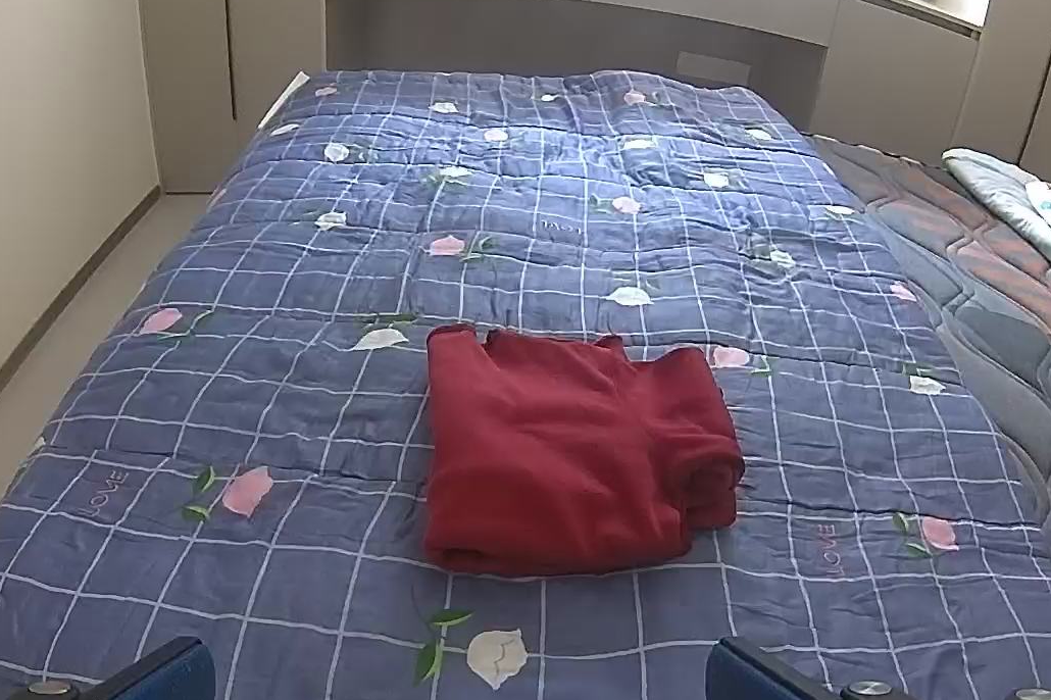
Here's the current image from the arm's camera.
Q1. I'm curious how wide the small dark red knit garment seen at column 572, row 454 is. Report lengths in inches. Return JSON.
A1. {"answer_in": 9.2}

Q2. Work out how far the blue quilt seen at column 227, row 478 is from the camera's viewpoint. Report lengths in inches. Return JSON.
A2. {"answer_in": 24.0}

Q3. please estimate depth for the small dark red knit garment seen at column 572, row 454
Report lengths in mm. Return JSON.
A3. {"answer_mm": 580}

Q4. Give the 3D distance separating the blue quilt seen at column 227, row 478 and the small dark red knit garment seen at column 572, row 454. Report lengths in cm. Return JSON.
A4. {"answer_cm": 27.9}

